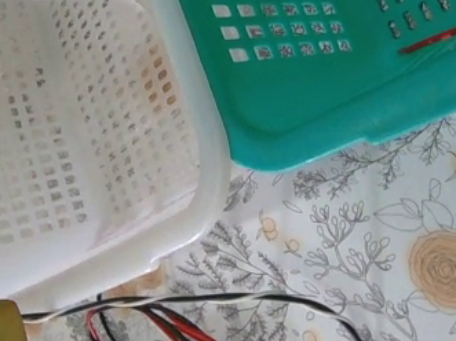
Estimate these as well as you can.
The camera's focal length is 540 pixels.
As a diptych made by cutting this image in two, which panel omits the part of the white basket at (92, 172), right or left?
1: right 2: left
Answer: 1
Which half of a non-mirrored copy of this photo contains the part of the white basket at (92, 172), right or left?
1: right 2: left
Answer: 2
